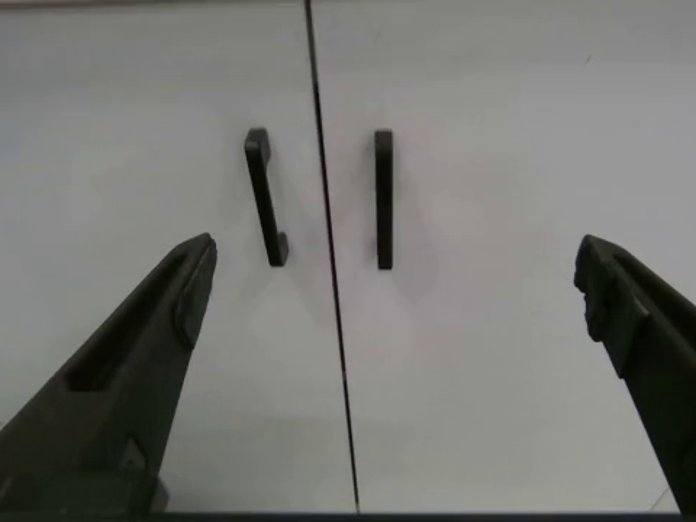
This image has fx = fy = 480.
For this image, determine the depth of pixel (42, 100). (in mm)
Approx. 293 mm
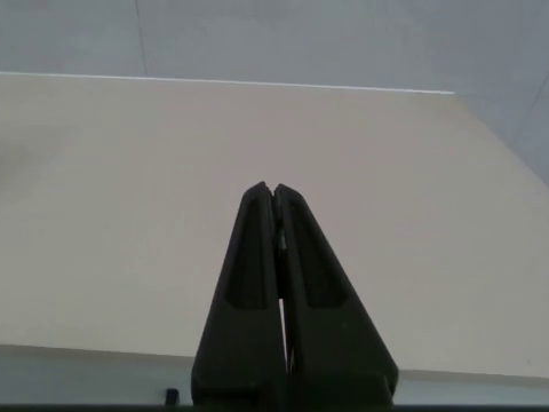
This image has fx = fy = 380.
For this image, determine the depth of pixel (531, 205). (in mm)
Approx. 445 mm
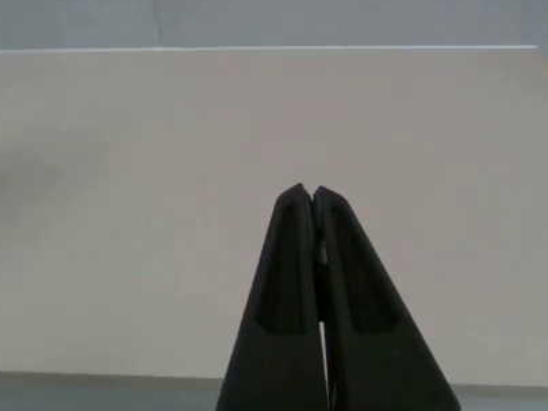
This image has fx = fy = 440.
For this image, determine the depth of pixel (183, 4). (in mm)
Approx. 701 mm
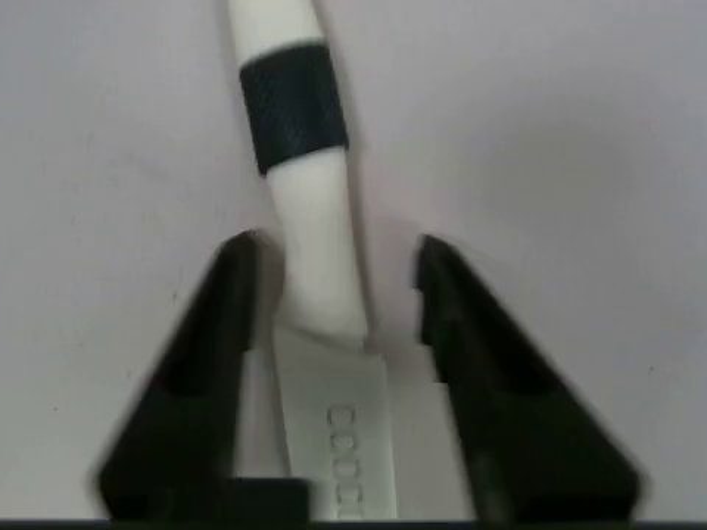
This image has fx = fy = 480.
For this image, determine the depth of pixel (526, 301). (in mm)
Approx. 128 mm
